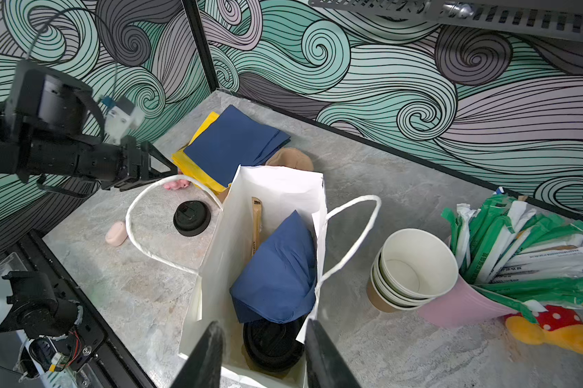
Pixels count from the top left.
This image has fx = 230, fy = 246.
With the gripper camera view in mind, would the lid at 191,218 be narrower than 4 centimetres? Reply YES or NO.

NO

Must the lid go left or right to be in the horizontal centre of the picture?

right

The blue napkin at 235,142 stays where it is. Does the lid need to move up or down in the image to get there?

up

